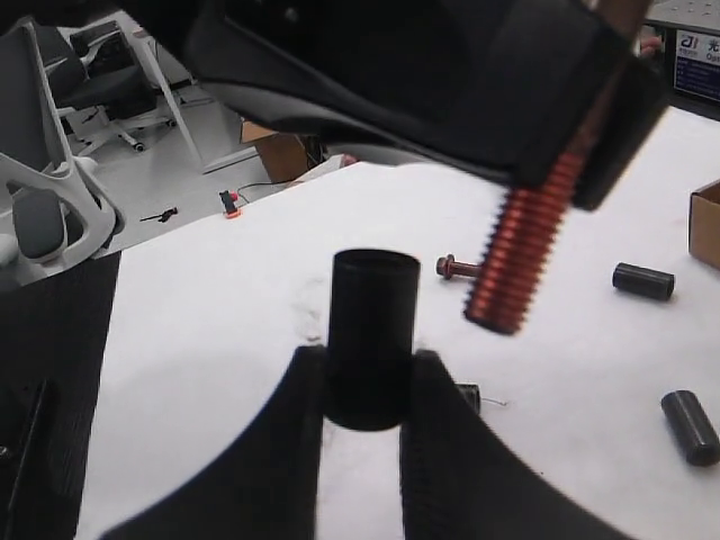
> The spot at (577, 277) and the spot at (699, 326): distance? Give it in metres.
Just about 0.082 m.
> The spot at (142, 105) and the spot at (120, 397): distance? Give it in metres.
Just about 3.067 m.
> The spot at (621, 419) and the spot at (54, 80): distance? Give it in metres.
Just about 3.123 m.
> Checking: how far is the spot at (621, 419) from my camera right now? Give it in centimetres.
Maybe 28.9 cm.
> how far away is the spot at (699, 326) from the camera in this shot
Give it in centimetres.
Maybe 32.3 cm.
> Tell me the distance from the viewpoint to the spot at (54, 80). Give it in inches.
It's roughly 108.5 in from the lens.
